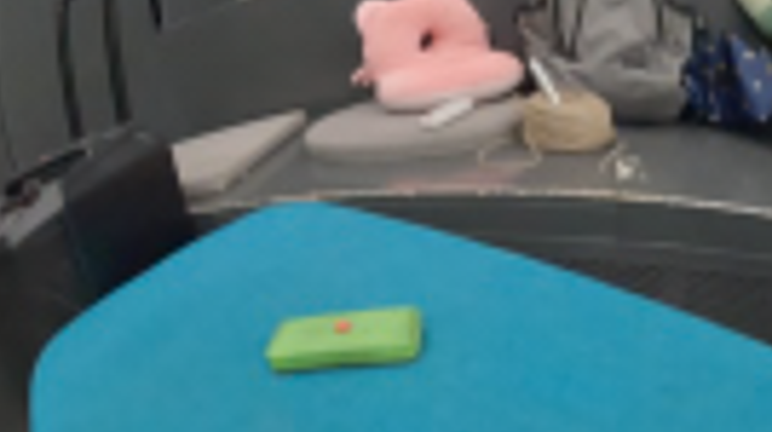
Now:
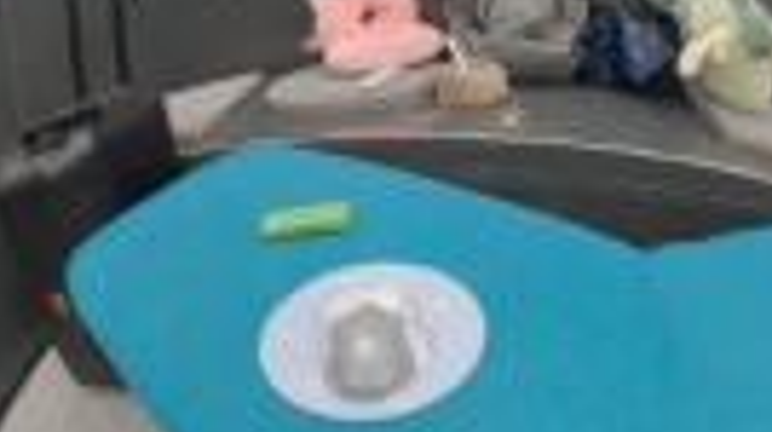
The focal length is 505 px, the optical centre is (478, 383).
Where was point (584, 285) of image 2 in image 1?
out of view
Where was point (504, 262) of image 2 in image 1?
out of view
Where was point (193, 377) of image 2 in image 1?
out of view
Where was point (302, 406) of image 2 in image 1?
out of view
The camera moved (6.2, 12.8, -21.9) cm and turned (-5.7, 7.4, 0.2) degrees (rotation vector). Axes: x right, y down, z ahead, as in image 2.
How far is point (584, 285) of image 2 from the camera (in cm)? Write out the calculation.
Match in image 1: out of view, so can't triangulate
Depth ≈ 49.4 cm
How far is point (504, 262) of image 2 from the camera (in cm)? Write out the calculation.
Match in image 1: out of view, so can't triangulate
Depth ≈ 51.7 cm
